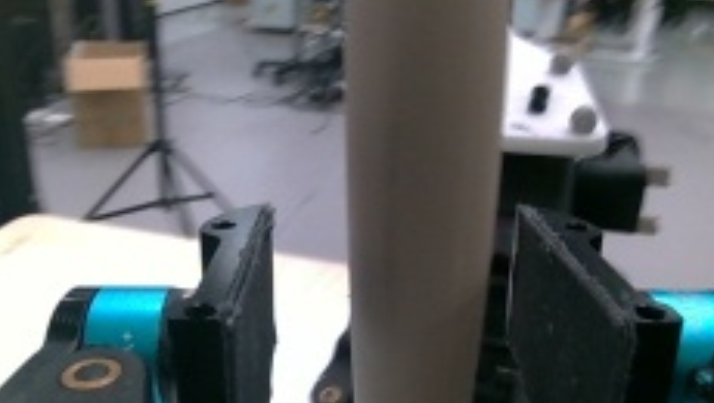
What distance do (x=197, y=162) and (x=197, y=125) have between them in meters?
0.45

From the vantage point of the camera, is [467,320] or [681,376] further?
[467,320]

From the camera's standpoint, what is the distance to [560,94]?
0.16 metres

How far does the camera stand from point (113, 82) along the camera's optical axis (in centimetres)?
253.7

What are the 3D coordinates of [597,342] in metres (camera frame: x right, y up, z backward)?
(0.027, -0.016, -0.076)

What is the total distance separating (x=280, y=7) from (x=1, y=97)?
10.057 feet

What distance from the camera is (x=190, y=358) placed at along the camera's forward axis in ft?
0.25

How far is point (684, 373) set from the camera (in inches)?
2.95

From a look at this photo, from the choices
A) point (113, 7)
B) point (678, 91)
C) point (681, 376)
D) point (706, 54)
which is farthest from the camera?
point (706, 54)

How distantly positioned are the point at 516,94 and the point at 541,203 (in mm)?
27

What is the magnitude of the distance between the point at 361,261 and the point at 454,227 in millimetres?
16

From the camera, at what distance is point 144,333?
7.8 centimetres

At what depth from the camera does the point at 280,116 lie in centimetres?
317.0

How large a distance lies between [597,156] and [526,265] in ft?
0.25

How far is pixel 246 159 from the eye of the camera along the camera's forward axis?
262.6cm

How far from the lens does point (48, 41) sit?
322.4 centimetres

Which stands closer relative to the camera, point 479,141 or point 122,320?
point 122,320

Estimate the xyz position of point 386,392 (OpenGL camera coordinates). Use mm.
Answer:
(5, -33, -117)

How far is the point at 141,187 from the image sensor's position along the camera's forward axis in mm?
2036

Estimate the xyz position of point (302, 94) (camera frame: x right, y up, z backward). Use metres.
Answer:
(-0.291, 0.560, -3.571)

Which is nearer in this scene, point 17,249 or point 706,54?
point 17,249

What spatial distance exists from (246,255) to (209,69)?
13.078 feet

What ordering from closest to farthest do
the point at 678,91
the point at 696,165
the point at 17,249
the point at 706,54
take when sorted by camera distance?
the point at 17,249 → the point at 696,165 → the point at 678,91 → the point at 706,54
